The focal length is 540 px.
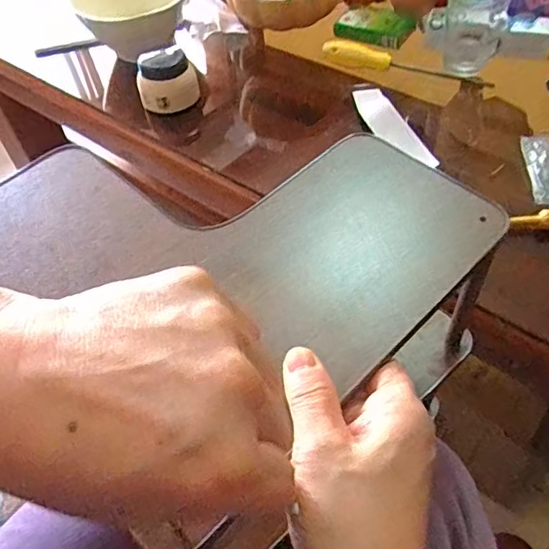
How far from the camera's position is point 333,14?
0.904 m

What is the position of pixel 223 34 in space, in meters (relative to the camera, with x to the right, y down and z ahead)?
(-0.086, -0.403, 0.906)

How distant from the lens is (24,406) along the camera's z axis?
0.152 metres

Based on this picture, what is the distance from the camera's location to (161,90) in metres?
0.771

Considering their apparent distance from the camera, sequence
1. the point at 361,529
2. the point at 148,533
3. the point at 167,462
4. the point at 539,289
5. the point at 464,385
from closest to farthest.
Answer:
the point at 167,462, the point at 361,529, the point at 148,533, the point at 539,289, the point at 464,385

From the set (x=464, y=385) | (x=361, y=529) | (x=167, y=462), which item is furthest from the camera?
(x=464, y=385)

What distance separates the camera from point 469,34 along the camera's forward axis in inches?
30.21

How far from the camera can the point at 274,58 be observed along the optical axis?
37.04 inches

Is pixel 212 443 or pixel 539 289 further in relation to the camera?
pixel 539 289

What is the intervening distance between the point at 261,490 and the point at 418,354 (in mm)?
287

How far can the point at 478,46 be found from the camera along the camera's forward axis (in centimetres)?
76.2

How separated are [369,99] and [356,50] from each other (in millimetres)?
92

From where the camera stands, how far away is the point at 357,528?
0.201m

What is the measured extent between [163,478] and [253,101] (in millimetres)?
919

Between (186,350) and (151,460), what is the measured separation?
1.30 inches

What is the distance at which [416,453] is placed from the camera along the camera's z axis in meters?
0.224

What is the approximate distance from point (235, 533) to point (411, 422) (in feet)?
0.592

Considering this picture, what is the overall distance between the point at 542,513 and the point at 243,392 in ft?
2.816

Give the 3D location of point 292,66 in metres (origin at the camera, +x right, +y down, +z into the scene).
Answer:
(0.032, -0.360, 0.932)

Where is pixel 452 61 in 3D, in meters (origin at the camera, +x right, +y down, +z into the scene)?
(0.262, -0.314, 0.793)

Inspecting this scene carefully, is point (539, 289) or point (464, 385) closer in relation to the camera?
point (539, 289)

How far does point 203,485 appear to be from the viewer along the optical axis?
15.1 cm

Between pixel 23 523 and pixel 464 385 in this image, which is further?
pixel 464 385
